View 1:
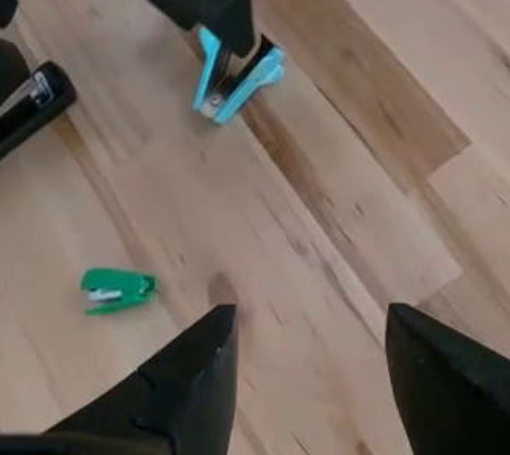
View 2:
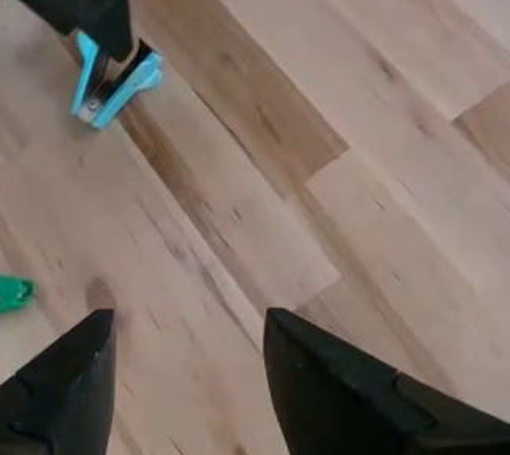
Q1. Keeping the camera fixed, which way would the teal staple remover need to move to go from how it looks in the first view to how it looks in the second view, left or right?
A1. Left.

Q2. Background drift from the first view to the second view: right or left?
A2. Left.

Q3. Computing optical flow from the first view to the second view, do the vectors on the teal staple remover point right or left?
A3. Left.

